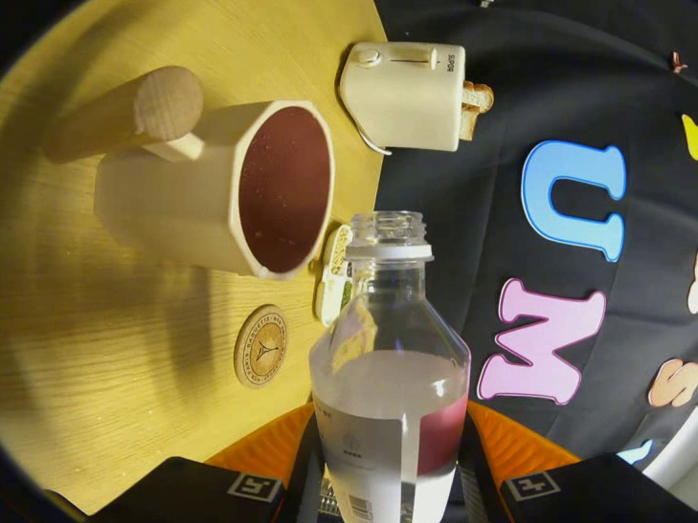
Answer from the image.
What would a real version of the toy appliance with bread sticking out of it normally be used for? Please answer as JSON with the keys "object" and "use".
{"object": "toaster", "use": "toasting slices of bread"}

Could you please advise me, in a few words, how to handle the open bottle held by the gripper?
Keep it upright and grip it gently.

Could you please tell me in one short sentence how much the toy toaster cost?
I can't tell the toaster's price from this photo.

What's the depth to point (368, 378)? Report lengths in millimeters. Format: JSON
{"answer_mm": 92}

hey which is further back, the spot at (216, 189) or the coaster at (260, 347)
Format: JSON
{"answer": "coaster"}

camera to point (193, 406) longer than camera to point (362, 174)? Format: JSON
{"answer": false}

How much distance separates the camera from point (138, 239)? Report lengths in millimeters. Format: JSON
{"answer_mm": 112}

